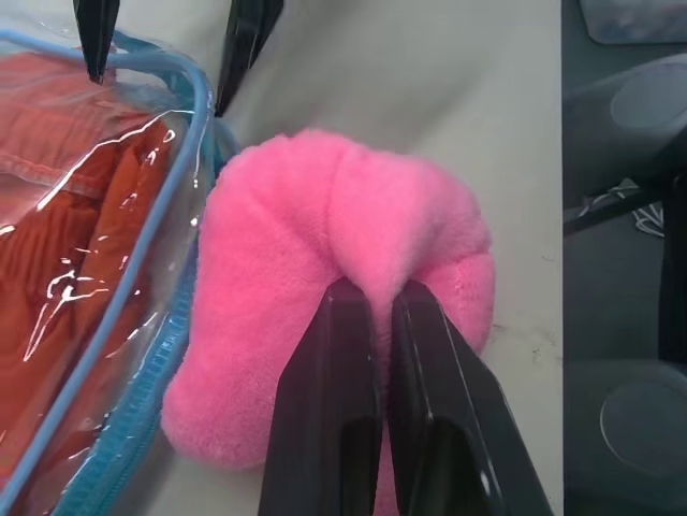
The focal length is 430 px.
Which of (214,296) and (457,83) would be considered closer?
(214,296)

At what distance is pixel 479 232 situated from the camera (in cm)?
10.3

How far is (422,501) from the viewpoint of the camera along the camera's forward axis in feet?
0.210

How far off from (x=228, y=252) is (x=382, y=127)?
0.381 ft

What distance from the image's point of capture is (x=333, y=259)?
95mm

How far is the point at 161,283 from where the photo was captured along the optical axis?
145mm

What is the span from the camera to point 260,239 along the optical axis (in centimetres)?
10.1

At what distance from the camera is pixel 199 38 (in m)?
0.218

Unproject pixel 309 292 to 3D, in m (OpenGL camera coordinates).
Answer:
(-0.008, -0.008, -0.097)

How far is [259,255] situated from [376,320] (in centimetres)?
3.6

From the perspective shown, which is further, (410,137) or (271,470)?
(410,137)

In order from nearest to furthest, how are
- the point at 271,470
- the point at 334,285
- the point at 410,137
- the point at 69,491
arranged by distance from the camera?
the point at 271,470 < the point at 334,285 < the point at 69,491 < the point at 410,137

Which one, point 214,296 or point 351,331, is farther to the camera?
point 214,296

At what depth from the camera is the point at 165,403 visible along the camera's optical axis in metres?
0.105

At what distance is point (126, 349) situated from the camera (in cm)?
13.6

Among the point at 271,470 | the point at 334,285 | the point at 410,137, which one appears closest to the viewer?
the point at 271,470

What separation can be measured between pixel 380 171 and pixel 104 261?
104mm

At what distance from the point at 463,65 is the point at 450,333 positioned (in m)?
0.171

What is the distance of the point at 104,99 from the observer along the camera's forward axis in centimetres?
16.8

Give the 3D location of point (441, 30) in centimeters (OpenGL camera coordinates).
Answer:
(4.9, 11.4, -20.9)

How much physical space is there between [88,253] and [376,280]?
0.370ft

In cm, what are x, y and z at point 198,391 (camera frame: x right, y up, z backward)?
(-3.3, -3.0, -9.7)

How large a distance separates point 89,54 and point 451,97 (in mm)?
150
